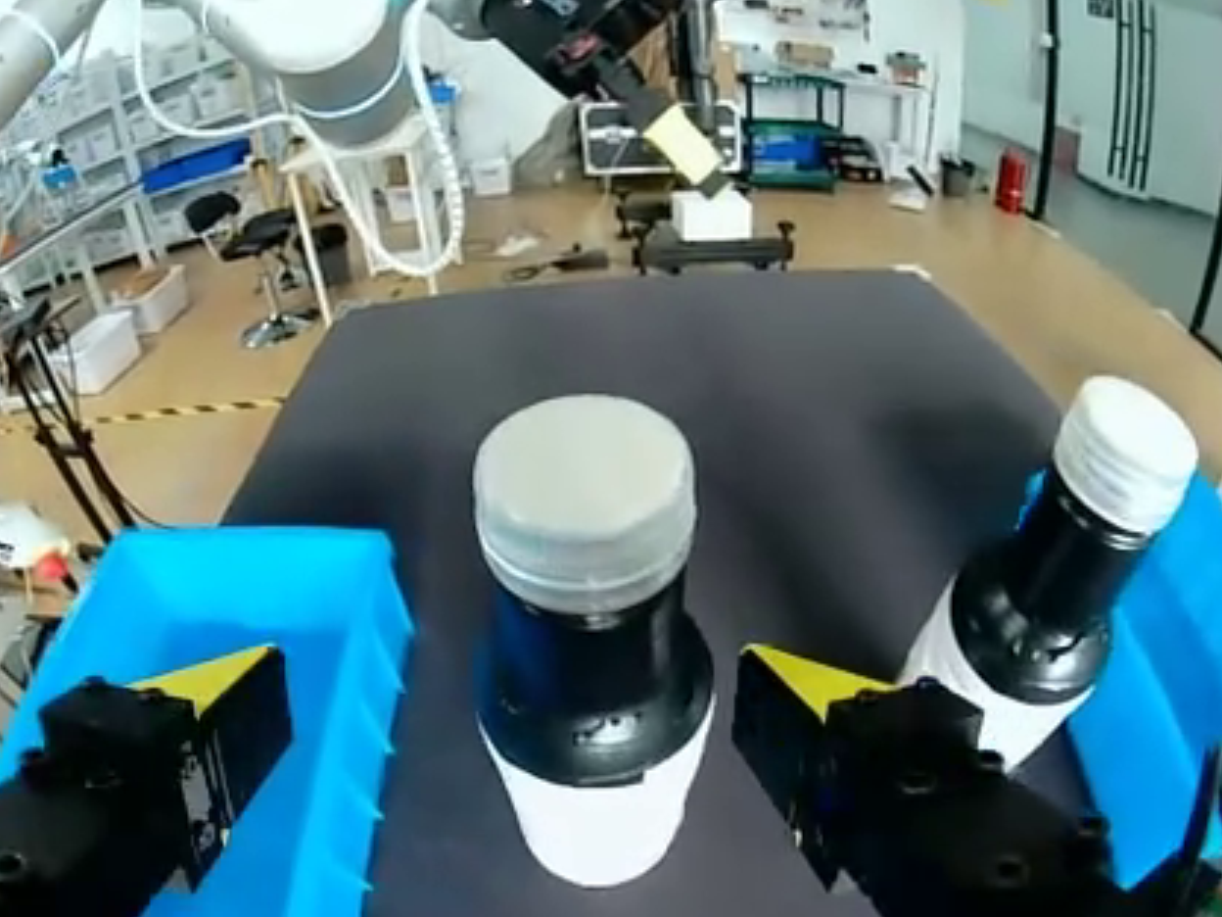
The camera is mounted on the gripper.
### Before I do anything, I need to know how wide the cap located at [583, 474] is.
1.5 inches

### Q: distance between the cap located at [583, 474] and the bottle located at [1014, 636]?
5.2 inches

